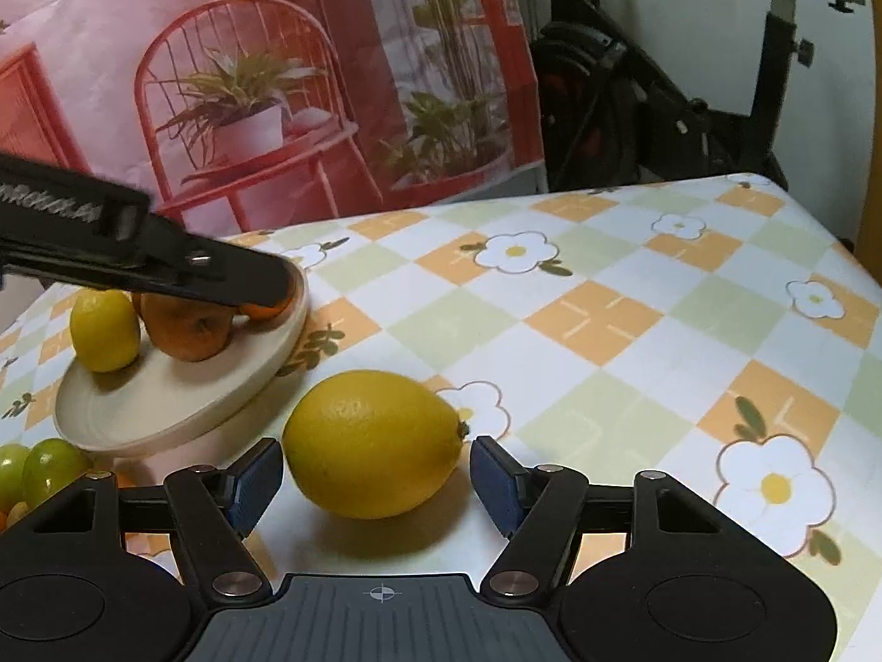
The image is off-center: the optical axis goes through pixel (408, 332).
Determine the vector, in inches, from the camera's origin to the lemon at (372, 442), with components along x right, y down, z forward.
-0.1, 1.2, 5.2
